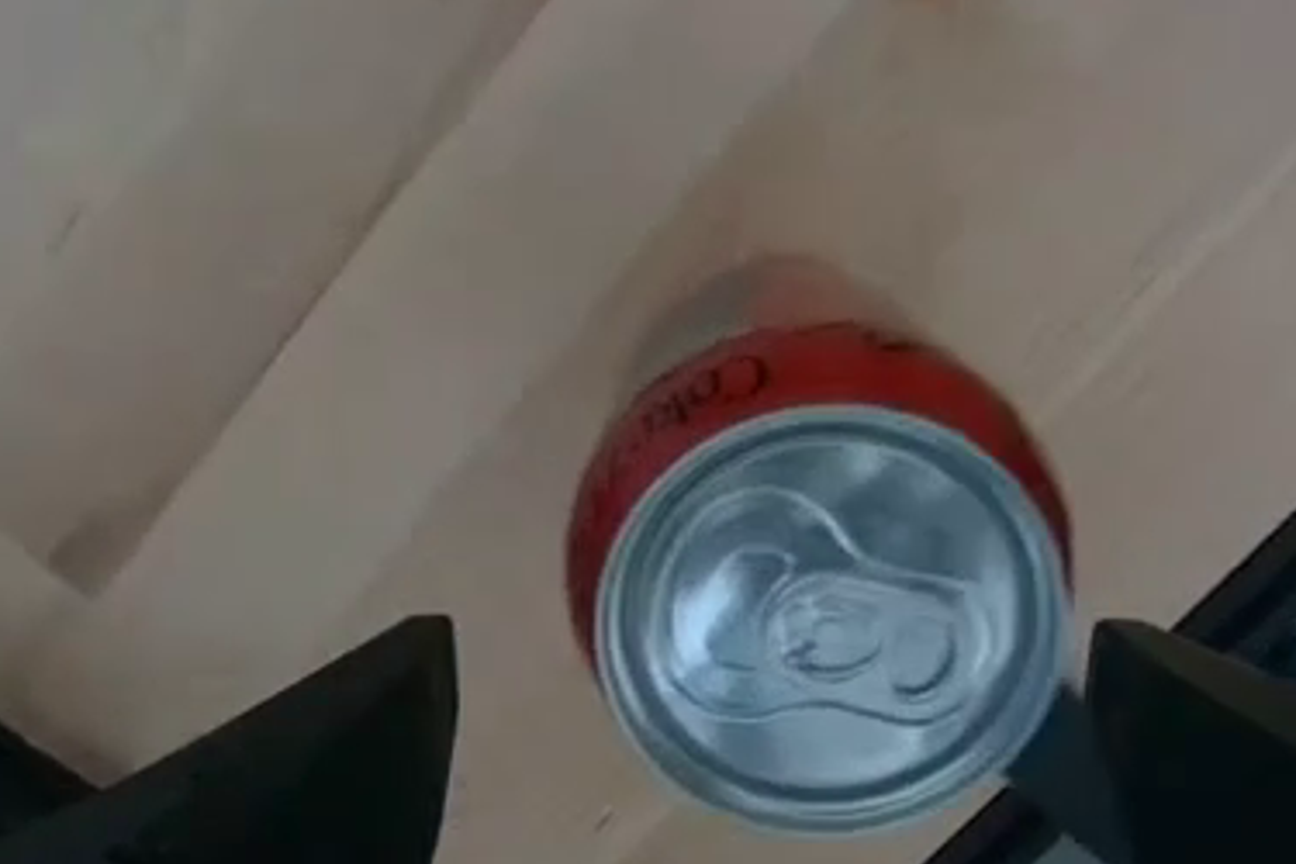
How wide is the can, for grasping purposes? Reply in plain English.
The can measures 0.067 m across.
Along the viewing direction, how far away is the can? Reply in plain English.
Measured from the camera, the can is 0.134 m away.
